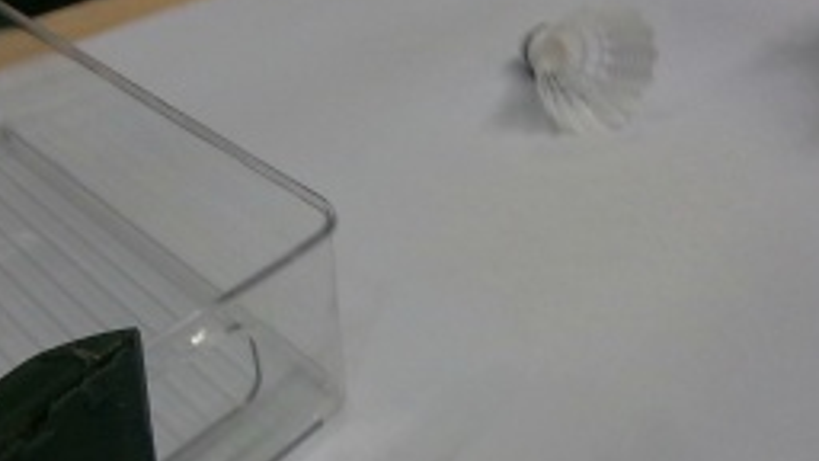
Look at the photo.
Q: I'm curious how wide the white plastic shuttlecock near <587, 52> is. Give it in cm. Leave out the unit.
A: 6.2
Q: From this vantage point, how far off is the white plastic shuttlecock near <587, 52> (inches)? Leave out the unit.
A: 14.5
